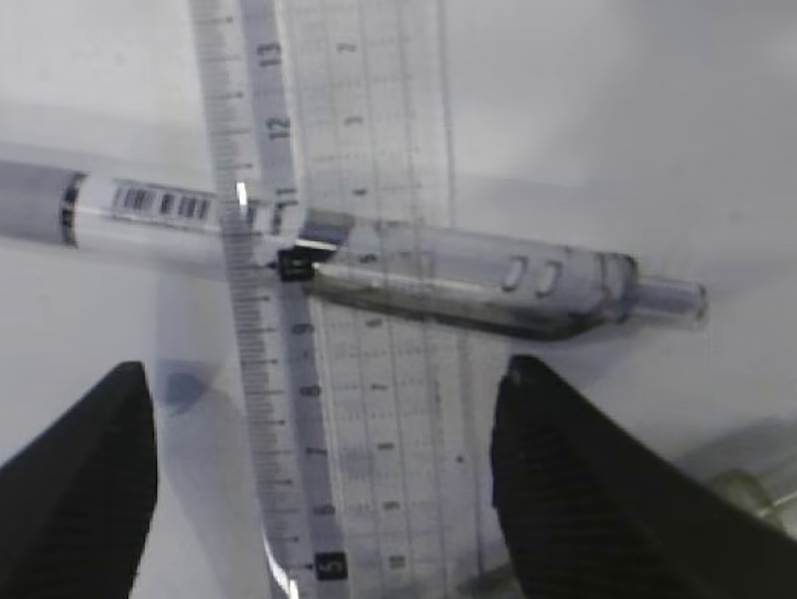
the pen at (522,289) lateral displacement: right 3.0 cm
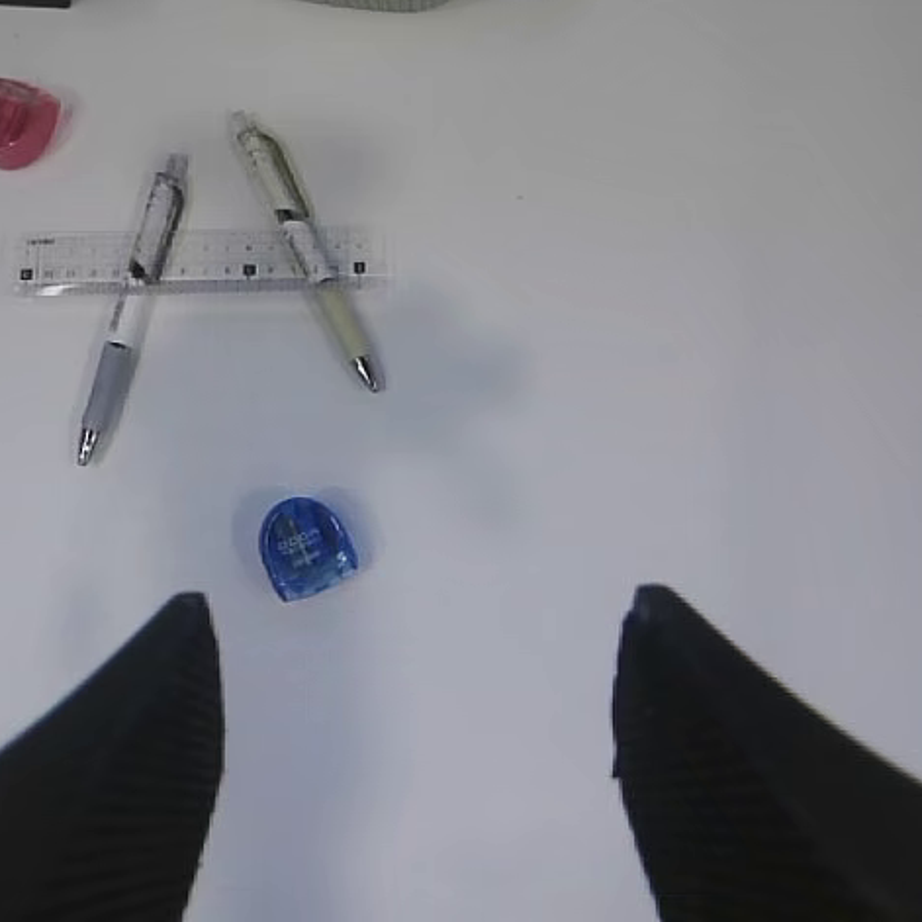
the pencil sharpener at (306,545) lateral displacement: left 3.9 cm
